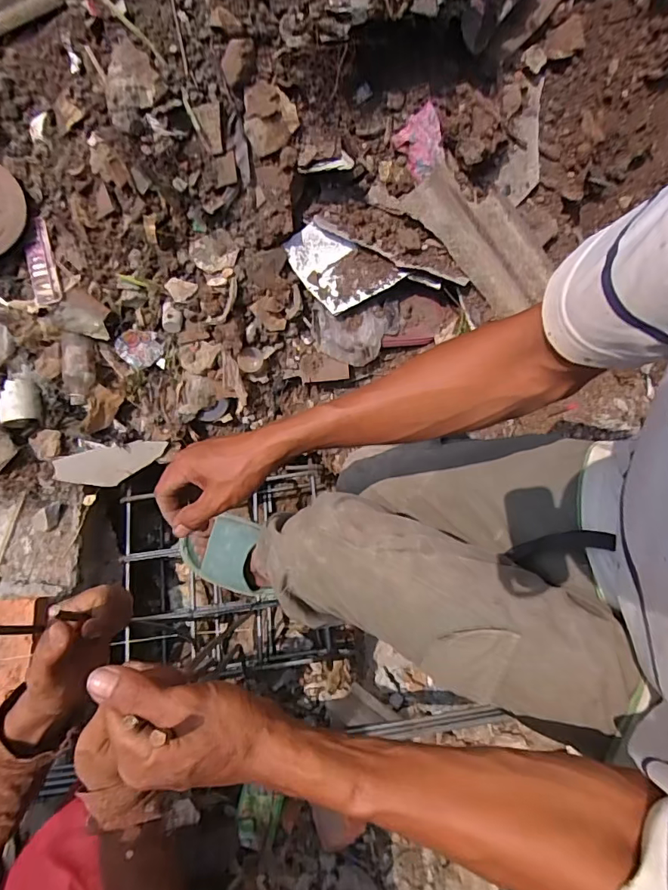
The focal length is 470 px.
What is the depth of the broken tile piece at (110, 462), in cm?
87.6
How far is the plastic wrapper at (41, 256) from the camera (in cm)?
83.5
